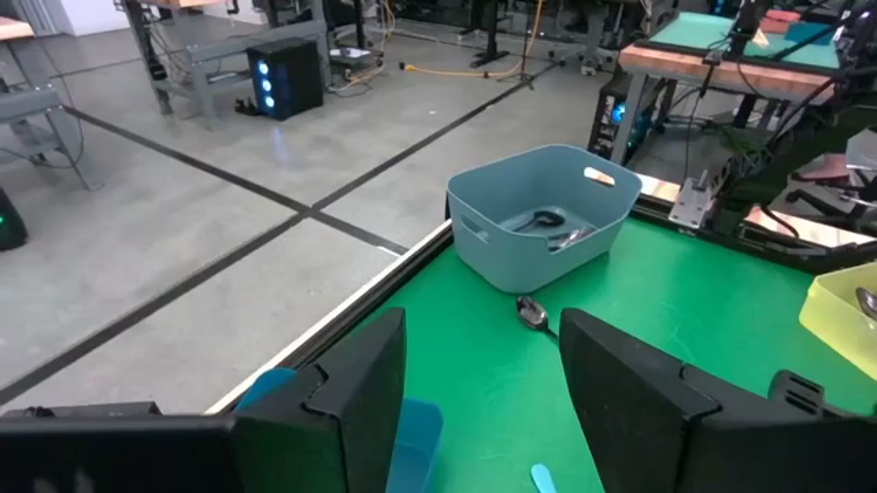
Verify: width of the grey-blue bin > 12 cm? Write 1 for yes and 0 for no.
1
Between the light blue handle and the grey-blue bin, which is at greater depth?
grey-blue bin
